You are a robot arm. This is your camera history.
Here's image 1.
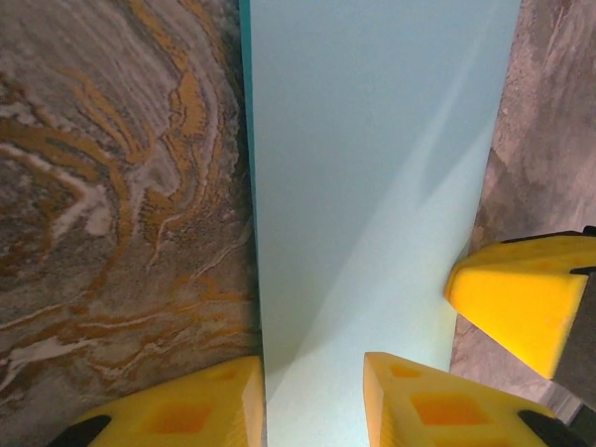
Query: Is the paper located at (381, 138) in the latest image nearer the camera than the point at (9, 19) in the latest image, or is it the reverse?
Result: the point at (9, 19) in the latest image
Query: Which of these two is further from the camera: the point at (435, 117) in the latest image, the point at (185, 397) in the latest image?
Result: the point at (435, 117) in the latest image
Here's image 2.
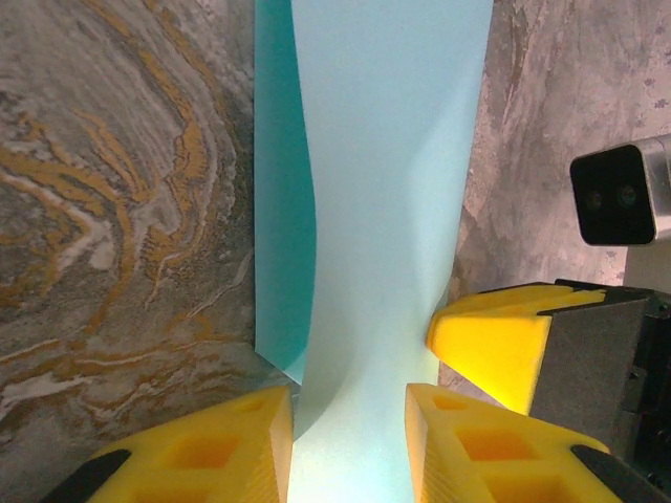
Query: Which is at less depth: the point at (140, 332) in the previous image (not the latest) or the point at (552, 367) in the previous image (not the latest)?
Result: the point at (140, 332) in the previous image (not the latest)
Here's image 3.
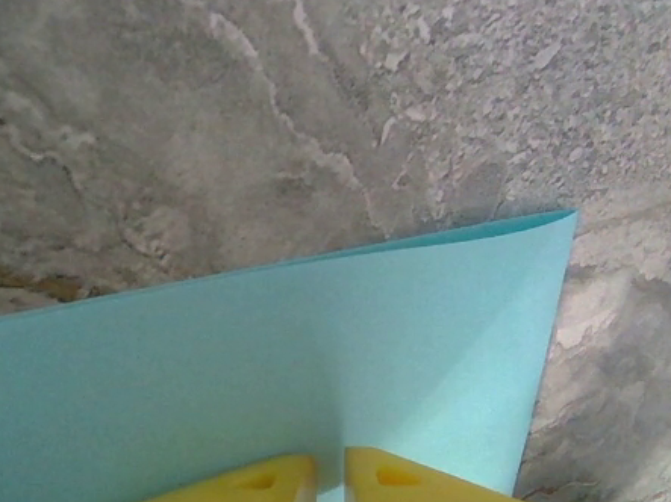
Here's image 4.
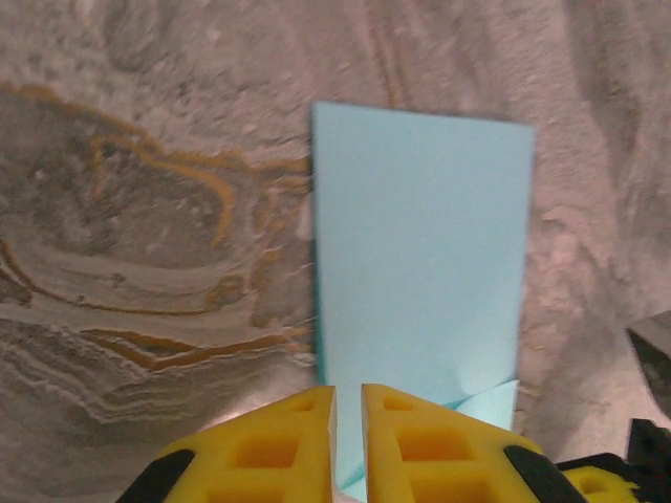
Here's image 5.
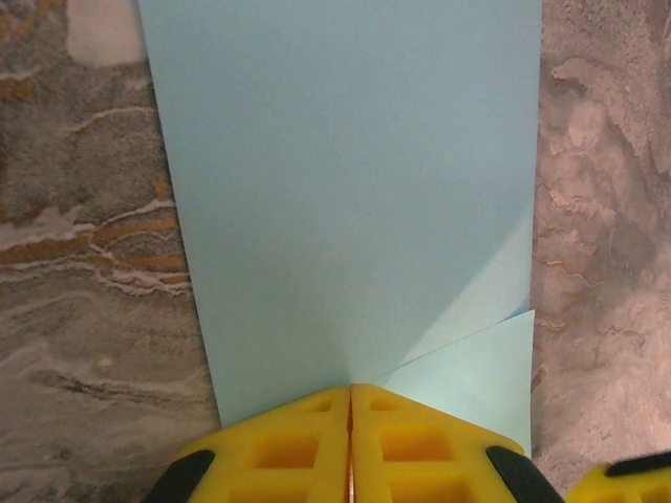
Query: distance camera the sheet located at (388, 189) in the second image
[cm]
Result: 12.0 cm
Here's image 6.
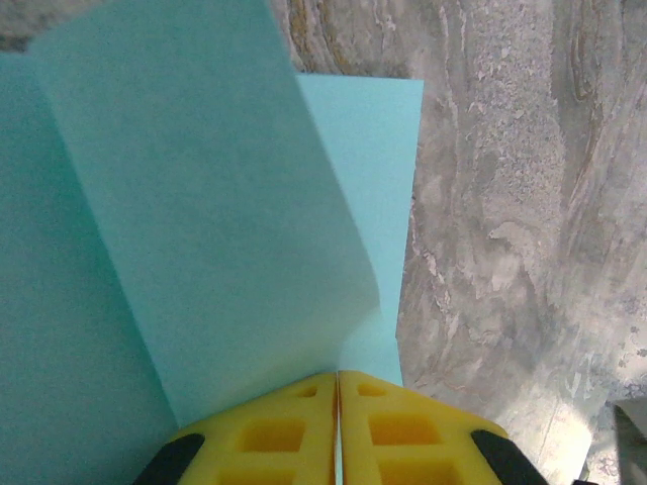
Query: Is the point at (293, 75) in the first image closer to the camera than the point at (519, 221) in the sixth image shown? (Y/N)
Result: Y
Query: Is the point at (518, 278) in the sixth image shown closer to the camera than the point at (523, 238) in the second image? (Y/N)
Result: Y
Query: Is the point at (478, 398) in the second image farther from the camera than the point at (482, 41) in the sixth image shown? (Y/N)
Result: Y
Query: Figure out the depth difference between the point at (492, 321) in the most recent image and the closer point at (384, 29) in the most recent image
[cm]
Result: 7.9 cm
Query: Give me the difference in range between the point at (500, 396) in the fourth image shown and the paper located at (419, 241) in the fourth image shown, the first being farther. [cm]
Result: 4.2 cm
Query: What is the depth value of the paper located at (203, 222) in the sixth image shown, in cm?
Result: 5.8 cm
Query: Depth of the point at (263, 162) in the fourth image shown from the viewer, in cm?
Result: 9.3 cm
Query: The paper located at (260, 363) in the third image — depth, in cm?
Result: 7.7 cm
